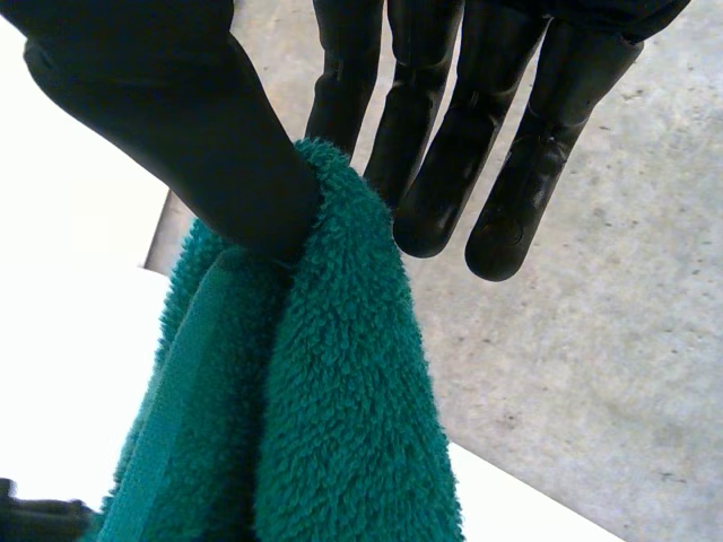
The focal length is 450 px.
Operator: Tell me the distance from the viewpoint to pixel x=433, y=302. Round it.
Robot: Roughly 72 cm
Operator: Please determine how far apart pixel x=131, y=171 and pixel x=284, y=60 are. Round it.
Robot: Roughly 36 cm
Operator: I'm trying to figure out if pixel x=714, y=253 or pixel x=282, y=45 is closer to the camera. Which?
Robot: Pixel x=714, y=253
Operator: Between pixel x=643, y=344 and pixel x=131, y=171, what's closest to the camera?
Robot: Pixel x=643, y=344
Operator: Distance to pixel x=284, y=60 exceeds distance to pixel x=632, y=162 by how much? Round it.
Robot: Roughly 24 cm
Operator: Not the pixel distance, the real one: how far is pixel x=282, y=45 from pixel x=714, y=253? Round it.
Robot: Roughly 78 cm
